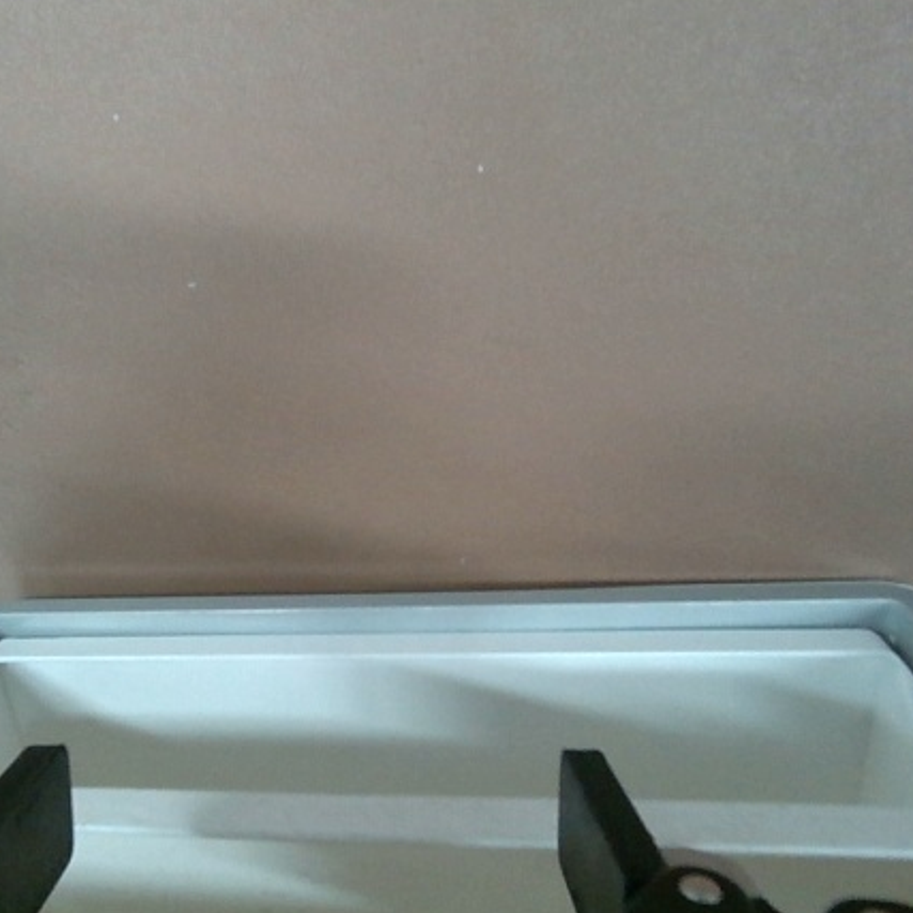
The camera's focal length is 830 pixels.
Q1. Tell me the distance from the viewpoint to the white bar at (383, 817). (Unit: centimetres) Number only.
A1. 16.5

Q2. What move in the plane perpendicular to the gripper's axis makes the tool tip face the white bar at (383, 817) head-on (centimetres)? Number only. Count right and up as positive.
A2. (1.3, -0.5)

